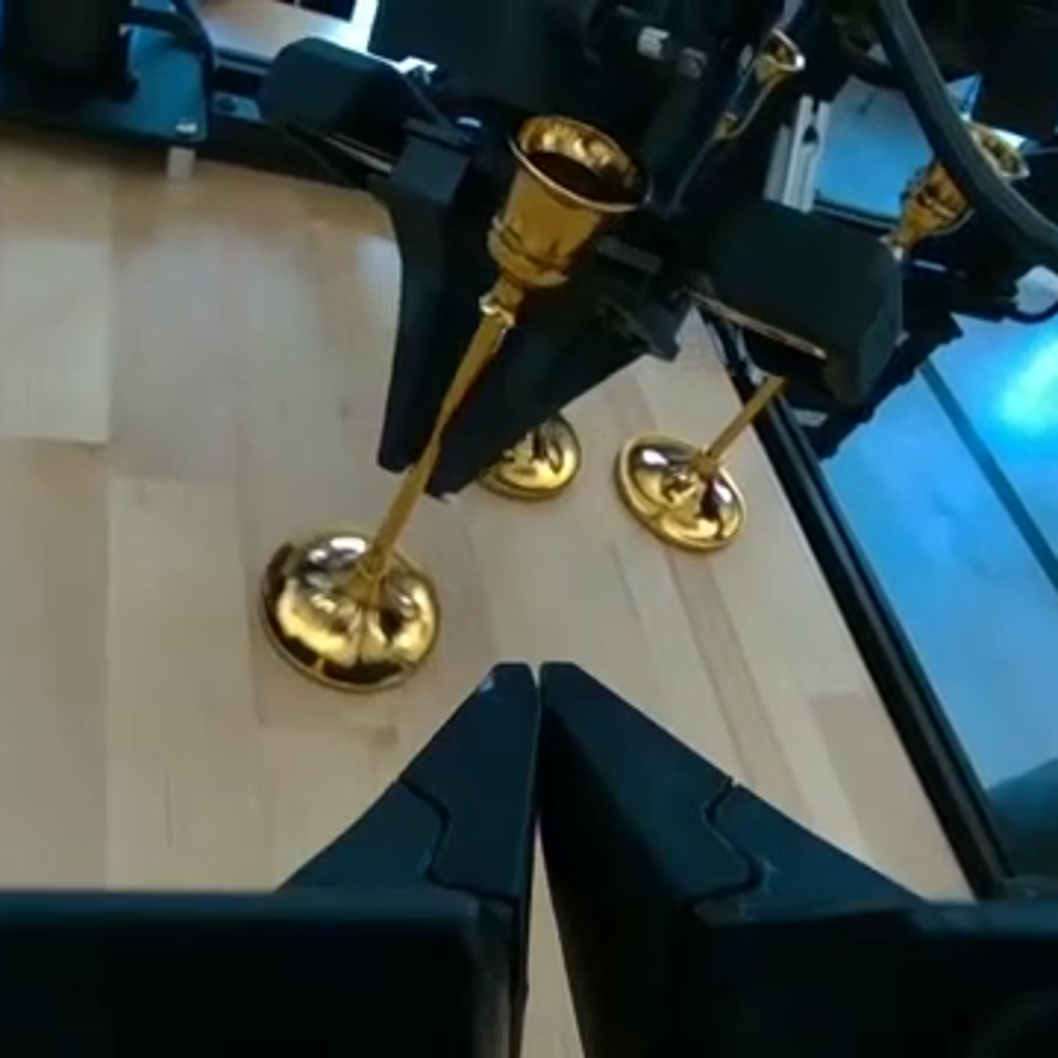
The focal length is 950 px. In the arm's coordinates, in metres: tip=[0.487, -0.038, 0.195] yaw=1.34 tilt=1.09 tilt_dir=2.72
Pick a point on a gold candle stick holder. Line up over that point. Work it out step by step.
Gold candle stick holder: at (430, 442)
Spot straight below the gripper: below the image
Offset right in the image ~ 0.019 m
Offset up in the image ~ 0.141 m
Image right, in the arm's axes = (cos(yaw), sin(yaw)) = (cos(1.34), sin(1.34)) = (0.229, 0.973)
Image up, in the arm's axes = (-sin(yaw), cos(yaw)) = (-0.973, 0.229)
Move = offset right * image right + offset up * image up = 0.019 * (0.229, 0.973) + 0.141 * (-0.973, 0.229) = (-0.133, 0.051) m
Target = tip + move = (0.487, -0.038) + (-0.133, 0.051) = (0.354, 0.013) m
Distance to move = sqrt((-0.133)**2 + 0.051**2) = 0.142 m
Lined up already (within 0.02 m)? 0.142 >= 0.02, so no
